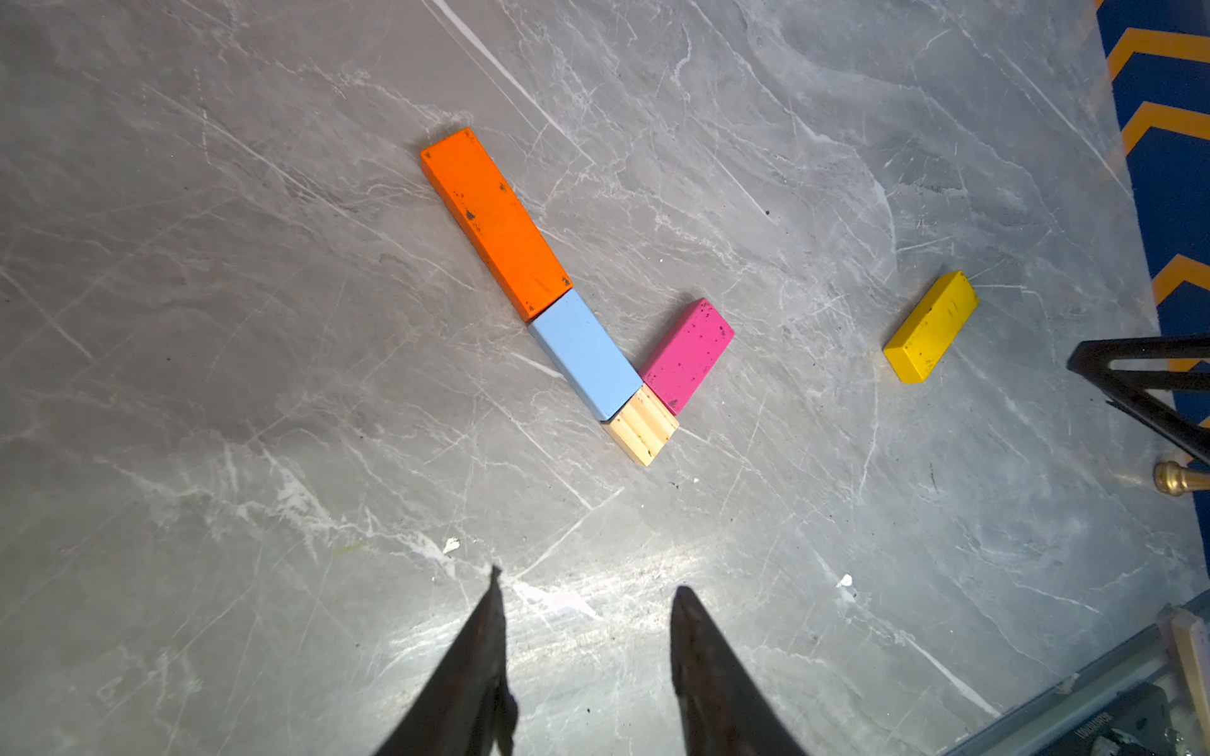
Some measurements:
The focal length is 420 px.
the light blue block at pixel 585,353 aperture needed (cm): 3.1
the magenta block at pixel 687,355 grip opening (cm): 3.2
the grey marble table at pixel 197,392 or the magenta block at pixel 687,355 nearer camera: grey marble table
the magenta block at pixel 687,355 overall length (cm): 5.9
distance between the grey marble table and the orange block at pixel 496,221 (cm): 14.3
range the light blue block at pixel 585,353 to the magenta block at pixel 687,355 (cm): 5.9
